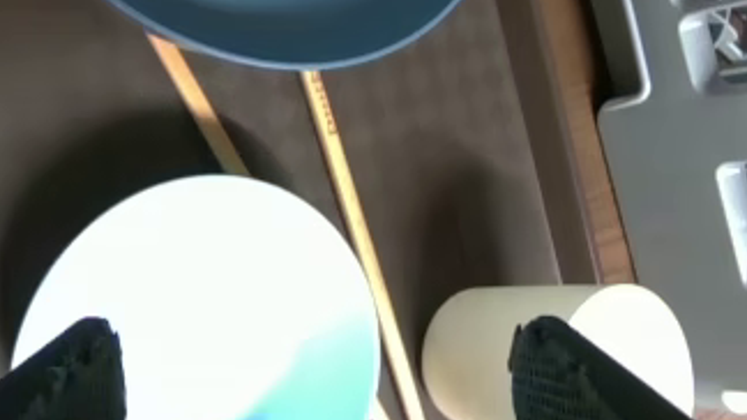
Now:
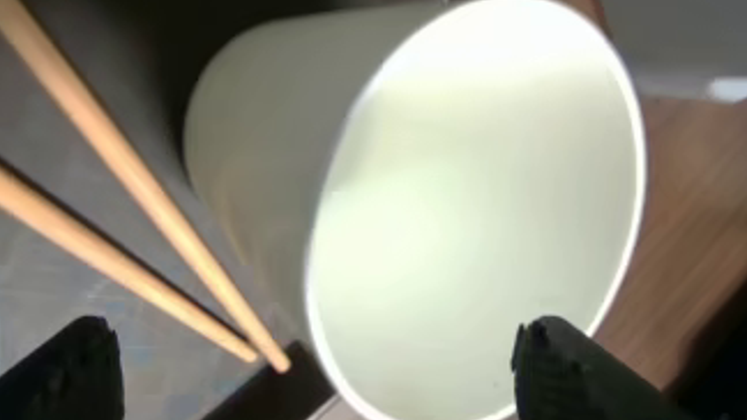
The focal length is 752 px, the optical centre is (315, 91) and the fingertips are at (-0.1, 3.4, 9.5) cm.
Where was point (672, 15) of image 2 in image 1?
[700, 339]
